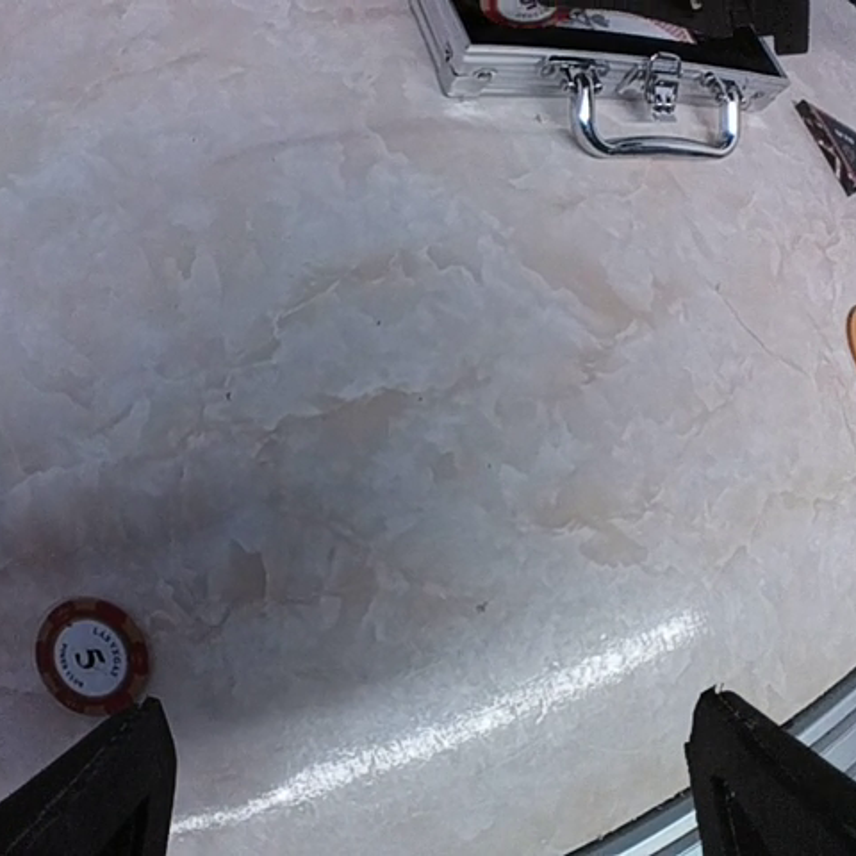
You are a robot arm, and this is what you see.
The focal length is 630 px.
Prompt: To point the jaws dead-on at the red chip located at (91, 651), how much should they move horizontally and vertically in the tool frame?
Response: left 0.108 m / down 0.057 m

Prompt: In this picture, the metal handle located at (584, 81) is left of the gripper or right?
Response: right

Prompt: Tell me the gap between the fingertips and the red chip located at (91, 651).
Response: 0.139 m

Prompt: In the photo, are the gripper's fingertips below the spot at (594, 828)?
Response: no

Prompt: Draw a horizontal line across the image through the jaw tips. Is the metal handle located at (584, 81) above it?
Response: yes

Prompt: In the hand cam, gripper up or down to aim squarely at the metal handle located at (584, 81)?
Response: up

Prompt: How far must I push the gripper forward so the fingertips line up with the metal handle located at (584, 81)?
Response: 0.223 m

